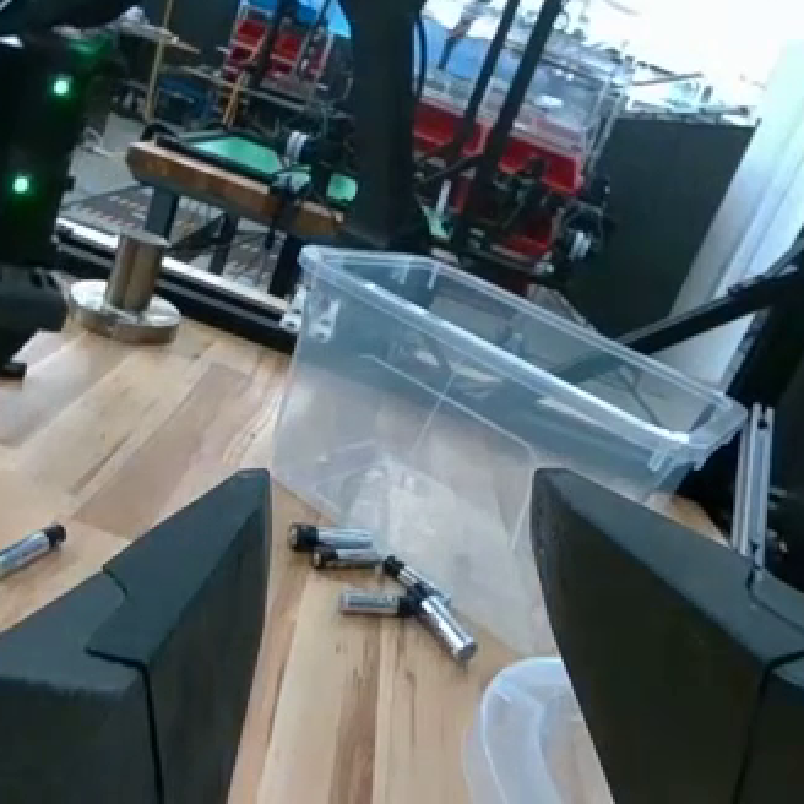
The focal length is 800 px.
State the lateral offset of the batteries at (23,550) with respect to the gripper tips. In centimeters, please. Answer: left 15.8 cm
